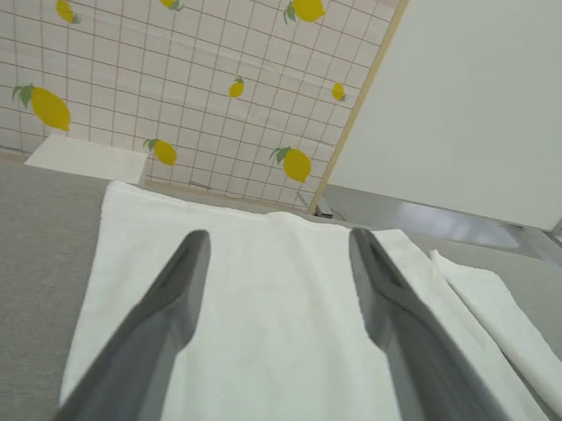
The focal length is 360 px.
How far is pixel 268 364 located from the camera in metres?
0.248

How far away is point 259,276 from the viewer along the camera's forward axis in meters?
0.320

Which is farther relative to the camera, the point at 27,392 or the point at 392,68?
the point at 392,68

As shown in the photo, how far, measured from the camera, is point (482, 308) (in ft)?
1.274

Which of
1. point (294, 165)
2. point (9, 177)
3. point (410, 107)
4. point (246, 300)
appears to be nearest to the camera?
point (246, 300)

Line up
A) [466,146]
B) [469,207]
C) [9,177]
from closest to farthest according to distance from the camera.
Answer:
[9,177] → [466,146] → [469,207]

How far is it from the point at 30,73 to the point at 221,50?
0.409 metres

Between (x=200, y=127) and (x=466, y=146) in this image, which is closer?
(x=200, y=127)

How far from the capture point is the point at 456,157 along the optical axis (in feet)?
4.109

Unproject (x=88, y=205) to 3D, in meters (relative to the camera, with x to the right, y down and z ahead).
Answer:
(-0.183, -0.005, 0.332)

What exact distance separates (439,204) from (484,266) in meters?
0.929

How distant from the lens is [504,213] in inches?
57.33

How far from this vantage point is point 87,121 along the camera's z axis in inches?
31.89

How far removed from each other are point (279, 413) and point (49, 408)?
13.3 centimetres

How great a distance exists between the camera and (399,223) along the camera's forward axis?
135.5 cm

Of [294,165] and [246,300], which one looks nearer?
[246,300]

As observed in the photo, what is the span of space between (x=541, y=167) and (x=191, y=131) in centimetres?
127.3

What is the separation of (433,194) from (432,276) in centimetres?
100.8

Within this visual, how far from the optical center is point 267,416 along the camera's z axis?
219 millimetres

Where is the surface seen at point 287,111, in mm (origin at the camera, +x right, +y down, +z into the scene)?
(14, -241, 874)

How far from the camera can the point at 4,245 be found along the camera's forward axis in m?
0.263

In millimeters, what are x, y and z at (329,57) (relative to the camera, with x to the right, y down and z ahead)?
(108, -345, 817)

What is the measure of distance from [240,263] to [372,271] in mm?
228
